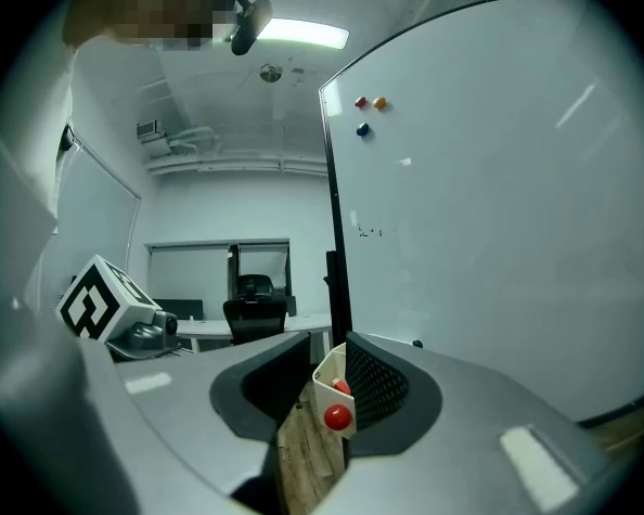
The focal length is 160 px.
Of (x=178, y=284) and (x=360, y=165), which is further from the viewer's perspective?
(x=178, y=284)

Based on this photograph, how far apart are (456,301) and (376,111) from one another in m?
0.38

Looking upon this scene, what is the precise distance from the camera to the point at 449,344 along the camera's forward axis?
0.536 ft

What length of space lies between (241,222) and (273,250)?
61.9cm

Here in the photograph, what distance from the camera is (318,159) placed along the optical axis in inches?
83.93

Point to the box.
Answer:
[329,384]

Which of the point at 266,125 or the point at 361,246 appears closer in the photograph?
the point at 361,246

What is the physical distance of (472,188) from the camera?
0.505 ft

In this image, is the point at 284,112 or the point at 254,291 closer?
the point at 254,291

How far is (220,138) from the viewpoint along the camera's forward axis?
73.19 inches

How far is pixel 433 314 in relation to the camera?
0.605ft

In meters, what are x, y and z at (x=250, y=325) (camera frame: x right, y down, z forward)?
(-0.598, 0.573, 1.266)

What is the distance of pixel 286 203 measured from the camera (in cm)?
236.1

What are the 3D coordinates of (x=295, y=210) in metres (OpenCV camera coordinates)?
(-0.397, -0.693, 2.372)

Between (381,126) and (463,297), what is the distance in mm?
325

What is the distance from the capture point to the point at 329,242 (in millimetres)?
2394

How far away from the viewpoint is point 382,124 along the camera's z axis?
25.3cm

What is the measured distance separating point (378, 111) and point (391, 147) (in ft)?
0.36
